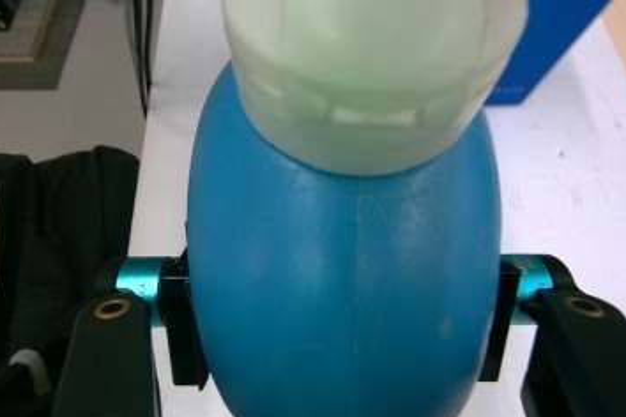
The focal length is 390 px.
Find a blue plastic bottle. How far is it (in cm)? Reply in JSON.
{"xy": [345, 264], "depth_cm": 5.3}
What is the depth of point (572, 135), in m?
0.366
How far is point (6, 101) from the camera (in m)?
1.502
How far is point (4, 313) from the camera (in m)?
0.330
